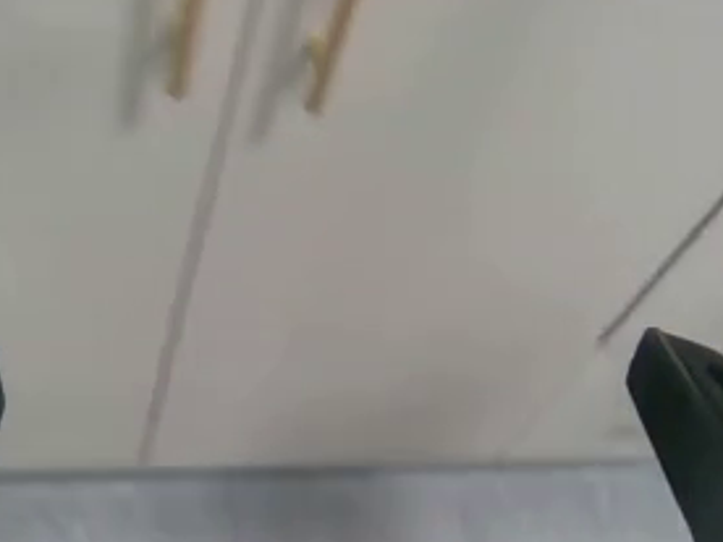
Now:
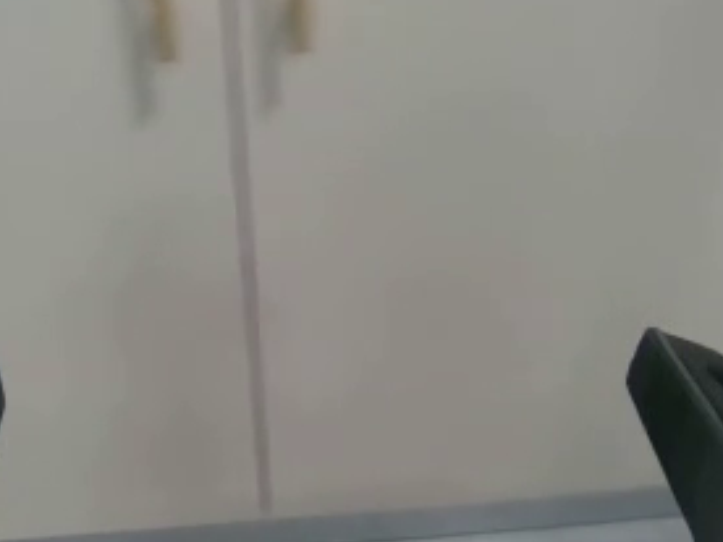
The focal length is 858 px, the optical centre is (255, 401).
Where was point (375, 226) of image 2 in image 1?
[323, 250]
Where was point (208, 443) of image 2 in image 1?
[102, 405]
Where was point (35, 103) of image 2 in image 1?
[12, 92]
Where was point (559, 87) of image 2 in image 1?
[523, 165]
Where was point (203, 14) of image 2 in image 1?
[224, 44]
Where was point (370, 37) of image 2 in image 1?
[378, 95]
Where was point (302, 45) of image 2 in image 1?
[313, 91]
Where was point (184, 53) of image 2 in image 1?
[192, 75]
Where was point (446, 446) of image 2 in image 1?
[319, 421]
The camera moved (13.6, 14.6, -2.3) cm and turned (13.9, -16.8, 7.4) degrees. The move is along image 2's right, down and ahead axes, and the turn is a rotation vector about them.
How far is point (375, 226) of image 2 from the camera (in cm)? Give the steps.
Match in image 1: (323, 250)
Lens distortion: small
Without the rotation = (323, 250) rotated by (-13.9, 16.8, -7.4) degrees = (580, 433)
Shift in y = 433 - 226 = 207 px
Pixels from centre = 433 - 401 = 32 px
Depth = (focal length * move down - pixels from centre * move ahead) / shift = (858 * 14.6 - 32 * (-2.3)) / 207 = (12526.8 - (-73.6)) / 207 = 12600.4 / 207 = 60.9 cm
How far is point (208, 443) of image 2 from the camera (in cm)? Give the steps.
Match in image 1: (102, 405)
Lens distortion: small
Without the rotation = (102, 405) rotated by (-13.9, 16.8, -7.4) degrees = (371, 621)
Shift in y = 621 - 443 = 178 px
Pixels from centre = 621 - 401 = 220 px
Depth = (focal length * move down - pixels from centre * move ahead) / shift = (858 * 14.6 - 220 * (-2.3)) / 178 = (12526.8 - (-506)) / 178 = 13032.8 / 178 = 73.2 cm
